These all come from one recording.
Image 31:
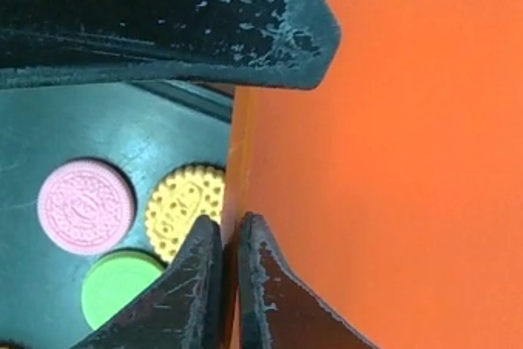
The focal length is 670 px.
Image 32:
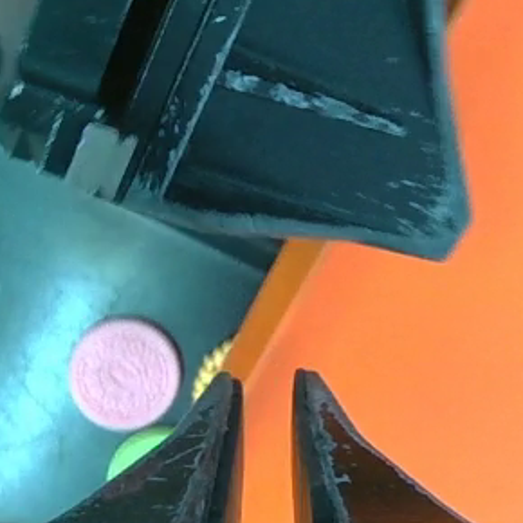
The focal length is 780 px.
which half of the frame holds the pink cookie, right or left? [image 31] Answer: left
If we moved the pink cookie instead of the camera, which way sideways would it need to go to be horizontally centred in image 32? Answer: right
